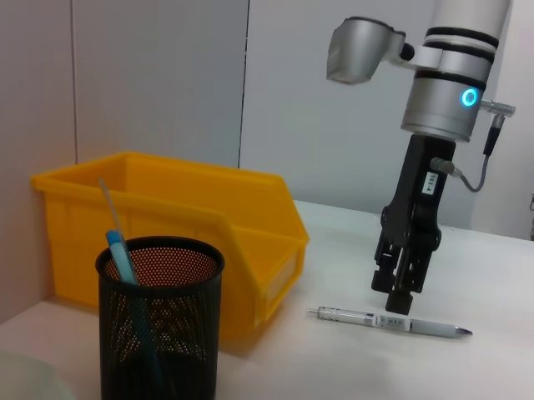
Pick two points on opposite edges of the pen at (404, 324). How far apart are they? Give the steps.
Real span: about 14.9 cm
Edge pixels: (308, 311), (471, 334)
Span in the image = sqrt((471 - 308)^2 + (334 - 311)^2) = 165 px
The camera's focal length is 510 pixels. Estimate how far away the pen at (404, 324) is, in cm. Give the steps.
Distance = focal length * real span / span in the image = 510 * 14.9 / 165 = 46.1 cm
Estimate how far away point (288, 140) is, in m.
0.86
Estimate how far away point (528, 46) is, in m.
2.10
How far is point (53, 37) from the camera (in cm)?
44.0
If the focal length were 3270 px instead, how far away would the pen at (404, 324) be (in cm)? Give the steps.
Distance = focal length * real span / span in the image = 3270 * 14.9 / 165 = 295.3 cm
